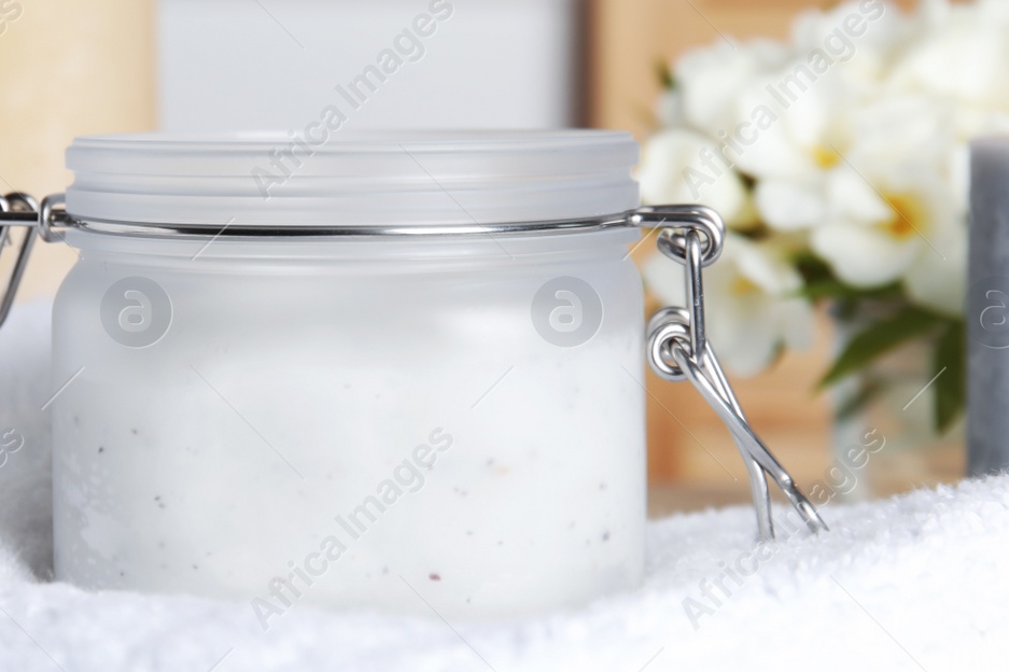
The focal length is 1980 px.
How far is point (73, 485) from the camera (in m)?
0.340
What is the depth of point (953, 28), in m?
0.487
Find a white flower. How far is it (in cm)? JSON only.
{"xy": [899, 206], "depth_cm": 46.9}
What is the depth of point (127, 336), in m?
0.333
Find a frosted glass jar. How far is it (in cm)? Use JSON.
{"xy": [354, 375], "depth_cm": 31.8}
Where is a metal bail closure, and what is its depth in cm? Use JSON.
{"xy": [701, 361], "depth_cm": 35.8}
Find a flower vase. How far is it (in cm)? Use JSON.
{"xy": [888, 424], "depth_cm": 49.2}
